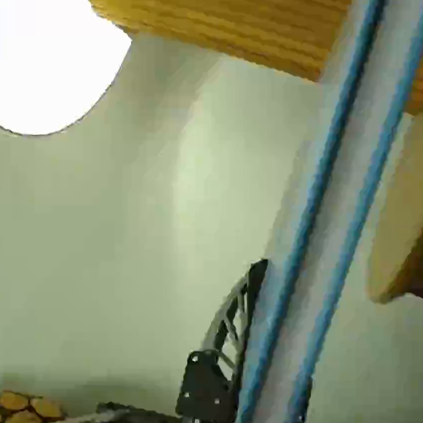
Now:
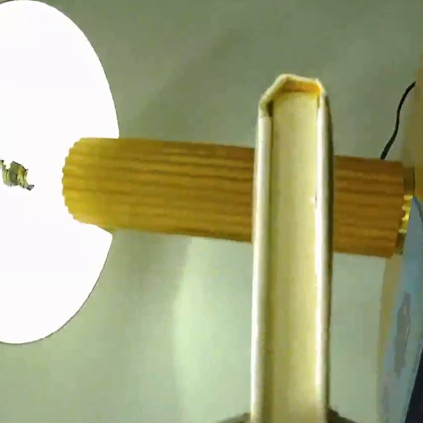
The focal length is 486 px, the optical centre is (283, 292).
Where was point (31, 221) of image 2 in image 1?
[50, 10]
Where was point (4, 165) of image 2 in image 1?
out of view
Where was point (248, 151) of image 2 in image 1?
out of view
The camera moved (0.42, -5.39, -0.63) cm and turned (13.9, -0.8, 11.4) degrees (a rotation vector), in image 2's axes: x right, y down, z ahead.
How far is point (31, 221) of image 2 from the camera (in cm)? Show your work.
Same point in image 1: (50, 10)
Lens distortion: too large to triangulate
Depth ≈ 85.8 cm
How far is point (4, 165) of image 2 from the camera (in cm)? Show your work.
Same point in image 1: out of view, so can't triangulate
Depth ≈ 63.0 cm
